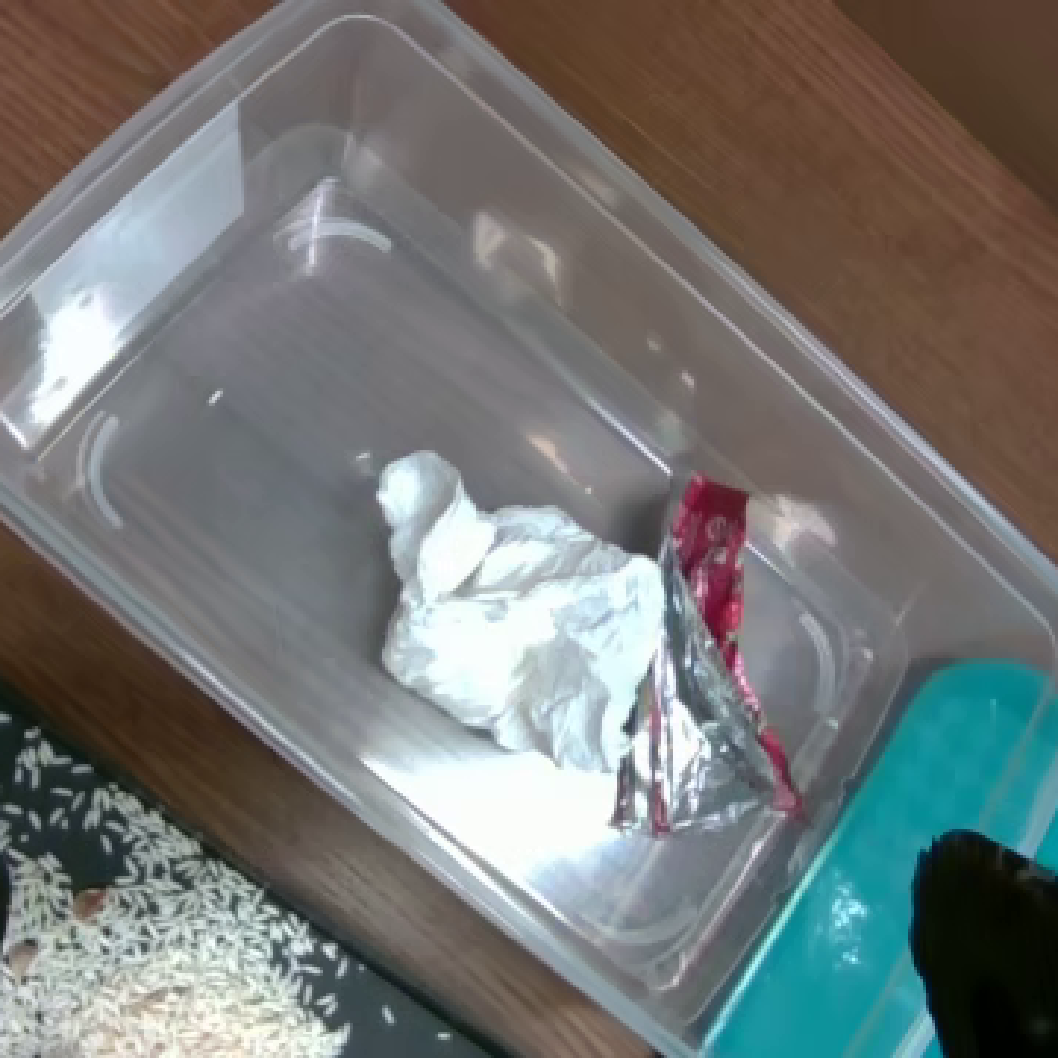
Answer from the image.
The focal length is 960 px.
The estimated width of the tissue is 3.5 inches.
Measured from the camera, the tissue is 12.4 inches away.
